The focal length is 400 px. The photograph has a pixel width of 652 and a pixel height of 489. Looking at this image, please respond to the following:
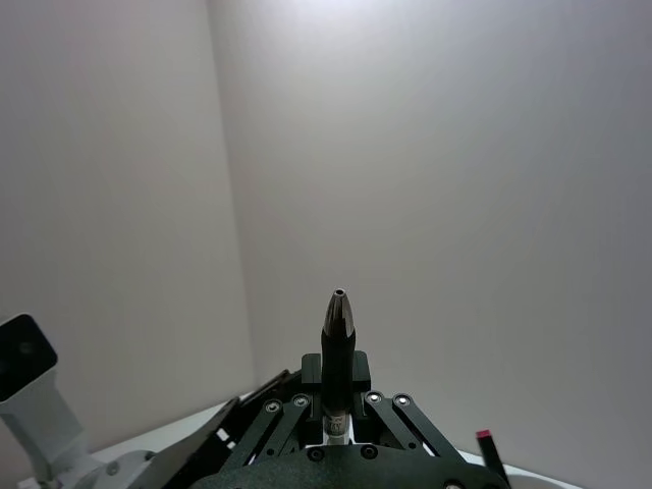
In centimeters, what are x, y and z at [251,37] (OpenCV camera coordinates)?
(-14.9, -43.1, 82.6)

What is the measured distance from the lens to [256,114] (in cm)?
84.7

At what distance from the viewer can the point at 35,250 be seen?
0.658m

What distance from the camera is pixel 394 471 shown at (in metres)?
0.093

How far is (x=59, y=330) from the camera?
67.9cm

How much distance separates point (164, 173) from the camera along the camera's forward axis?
2.633 ft

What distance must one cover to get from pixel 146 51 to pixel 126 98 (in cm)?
10.7

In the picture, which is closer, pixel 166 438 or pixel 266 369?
pixel 166 438

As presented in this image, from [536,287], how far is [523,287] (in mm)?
16

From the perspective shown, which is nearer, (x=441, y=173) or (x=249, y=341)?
(x=441, y=173)

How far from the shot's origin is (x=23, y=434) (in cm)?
24.7

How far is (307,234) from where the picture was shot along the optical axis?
0.781m

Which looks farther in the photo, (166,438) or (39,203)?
(166,438)

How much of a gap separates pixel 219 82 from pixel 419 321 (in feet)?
2.284

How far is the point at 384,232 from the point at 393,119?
178 millimetres

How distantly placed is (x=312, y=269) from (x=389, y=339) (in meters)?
0.204

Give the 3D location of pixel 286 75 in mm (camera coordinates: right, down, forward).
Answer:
(-70, -324, 765)

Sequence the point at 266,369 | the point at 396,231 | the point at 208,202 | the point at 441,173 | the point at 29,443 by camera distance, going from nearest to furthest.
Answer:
the point at 29,443 < the point at 441,173 < the point at 396,231 < the point at 208,202 < the point at 266,369

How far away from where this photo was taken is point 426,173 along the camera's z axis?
23.33 inches

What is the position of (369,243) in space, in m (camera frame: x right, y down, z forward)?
(0.078, -0.002, 0.682)

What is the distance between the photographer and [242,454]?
10.8 centimetres

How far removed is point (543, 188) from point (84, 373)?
0.781m

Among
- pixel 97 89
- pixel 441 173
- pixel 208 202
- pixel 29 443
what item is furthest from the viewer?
pixel 208 202
